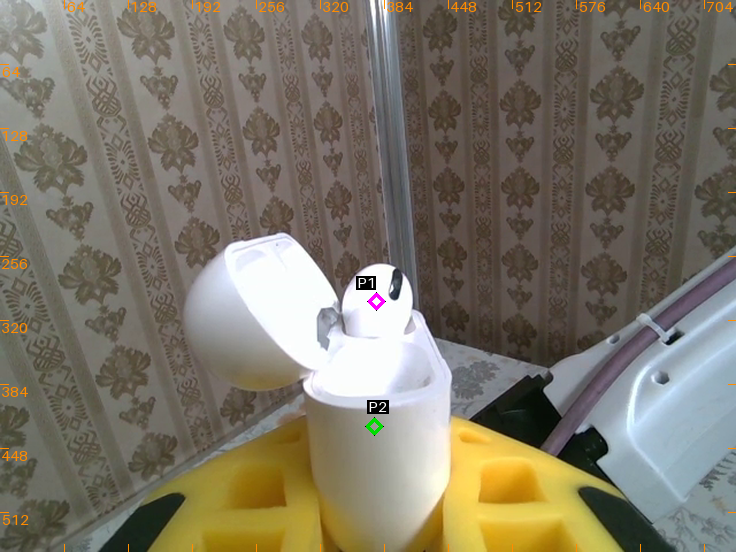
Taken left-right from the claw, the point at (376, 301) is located 0.001 m left.
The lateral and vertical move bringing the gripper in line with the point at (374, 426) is 0.001 m left and 0.030 m up.
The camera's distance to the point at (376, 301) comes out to 0.086 m.
